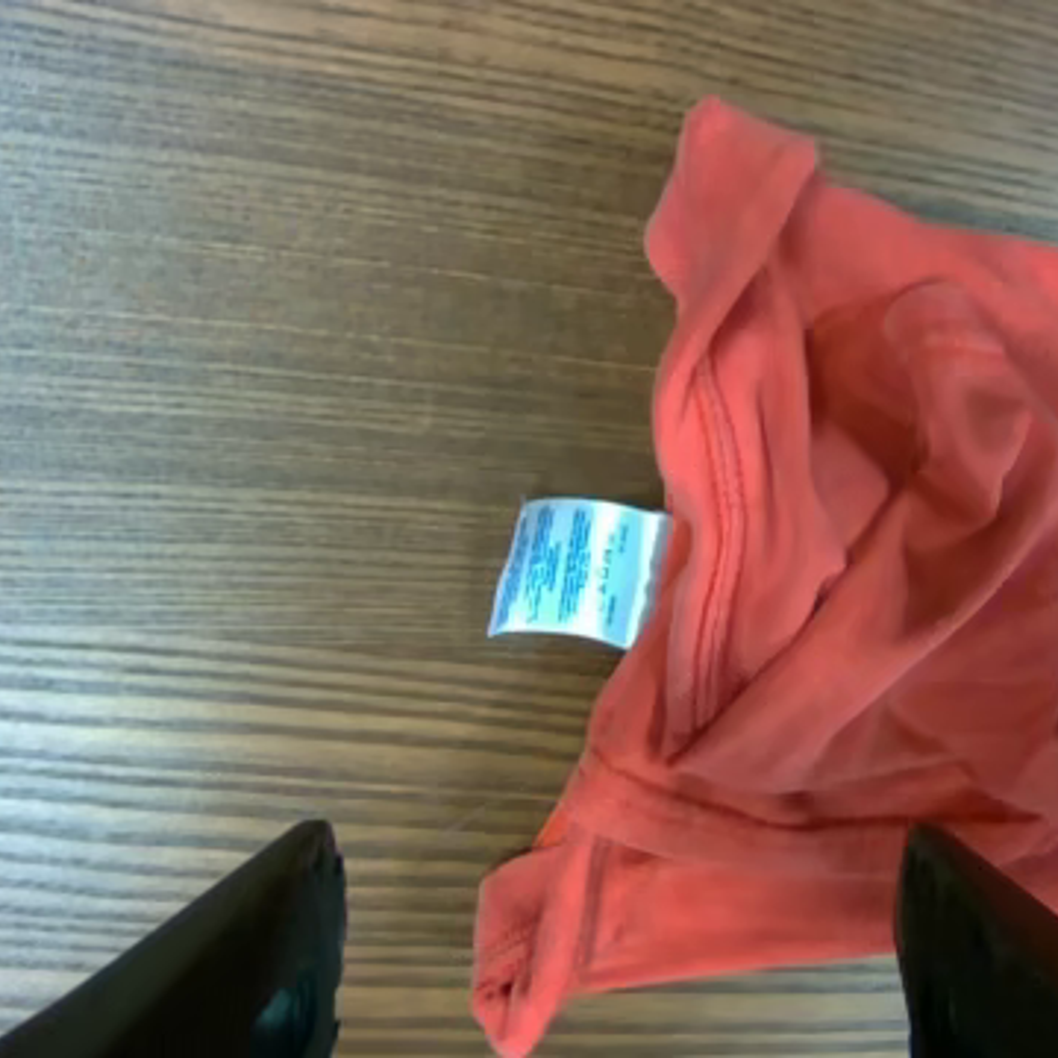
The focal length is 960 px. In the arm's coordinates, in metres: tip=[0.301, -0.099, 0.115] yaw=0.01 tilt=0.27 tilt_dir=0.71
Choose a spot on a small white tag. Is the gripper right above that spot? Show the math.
Small white tag: pixel (589, 542)
Where the gripper would land: (507, 525)
Offset right in the picture ≈ 0.019 m
Offset up in the picture ≈ -0.005 m
Picture right, in the arm's axes = (cos(yaw), sin(yaw)) = (cos(0.01), sin(0.01)) = (1.000, 0.010)
Picture up, in the arm's axes = (-sin(yaw), cos(yaw)) = (-0.010, 1.000)
Move = offset right × picture right + offset up × picture up = 0.019 × (1.000, 0.010) + (-0.005) × (-0.010, 1.000) = (0.019, -0.005) m
Goal = tip + move = (0.301, -0.099) + (0.019, -0.005) = (0.320, -0.104) m
Length of the move = √(0.019² + (-0.005)²) = 0.01965 m
Lined up (within 0.02 m)? 0.01965 < 0.02, so yes
